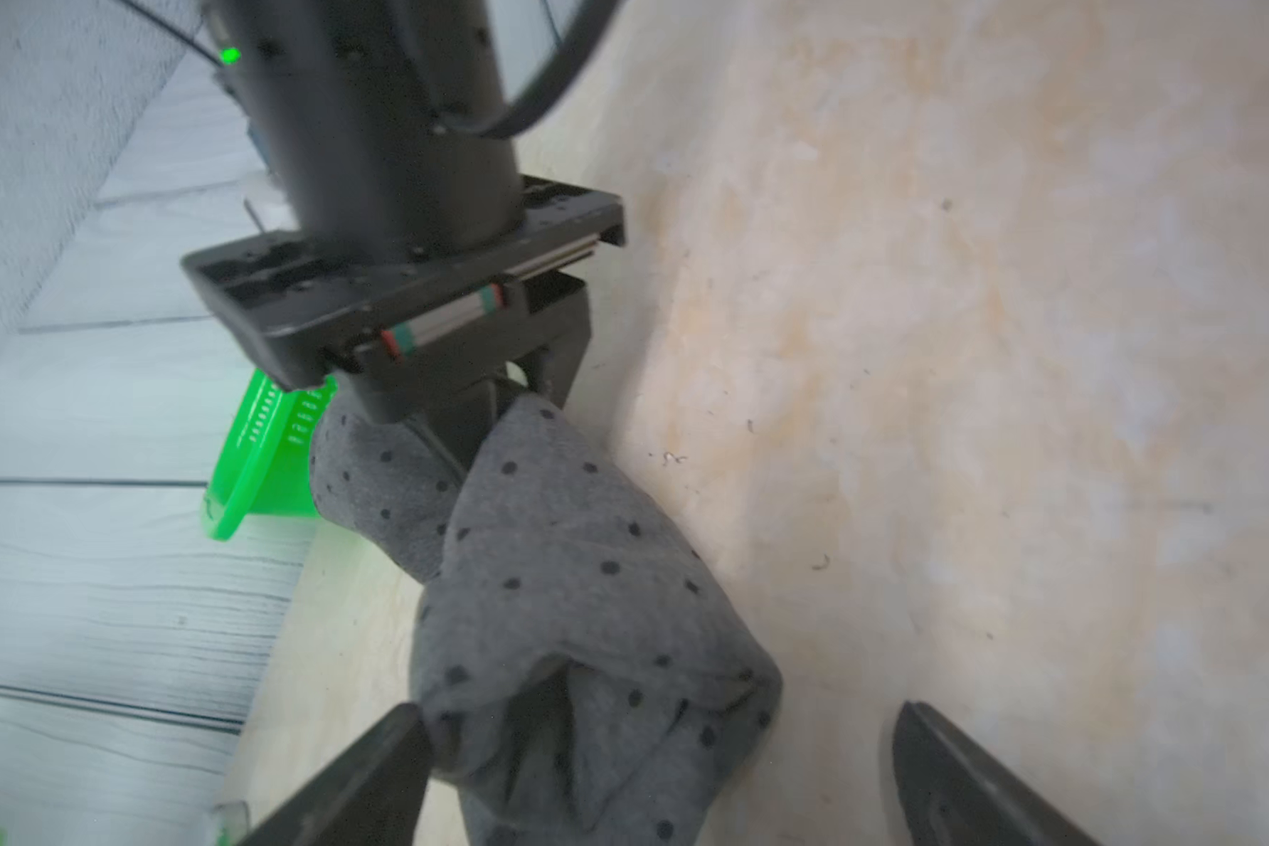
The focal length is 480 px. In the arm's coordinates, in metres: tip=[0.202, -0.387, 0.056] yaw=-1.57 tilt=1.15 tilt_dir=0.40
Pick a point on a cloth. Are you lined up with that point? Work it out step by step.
Cloth: at (560, 541)
Spot straight below the gripper: (705, 709)
Gap right in the image ≈ -0.015 m
Gap up in the image ≈ 0.032 m
Image right, in the arm's axes = (cos(yaw), sin(yaw)) = (cos(-1.57), sin(-1.57)) = (0.001, -1.000)
Image up, in the arm's axes = (-sin(yaw), cos(yaw)) = (1.000, 0.001)
Move = gap right × image right + gap up × image up = -0.015 × (0.001, -1.000) + 0.032 × (1.000, 0.001) = (0.032, 0.015) m
Goal = tip + move = (0.202, -0.387) + (0.032, 0.015) = (0.234, -0.372) m
Distance to move = √(0.032² + 0.015²) = 0.035 m
Lined up (within 0.02 m)? 0.035 ≥ 0.02, so no
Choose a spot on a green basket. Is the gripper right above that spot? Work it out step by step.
Green basket: at (261, 482)
Spot straight below the gripper: (705, 709)
Gap right in the image ≈ -0.272 m
Gap up in the image ≈ 0.118 m
Image right, in the arm's axes = (cos(yaw), sin(yaw)) = (cos(-1.57), sin(-1.57)) = (0.001, -1.000)
Image up, in the arm's axes = (-sin(yaw), cos(yaw)) = (1.000, 0.001)
Move = gap right × image right + gap up × image up = -0.272 × (0.001, -1.000) + 0.118 × (1.000, 0.001) = (0.118, 0.272) m
Goal = tip + move = (0.202, -0.387) + (0.118, 0.272) = (0.320, -0.115) m
Distance to move = √(0.118² + 0.272²) = 0.296 m
Lined up (within 0.02 m)? 0.296 ≥ 0.02, so no
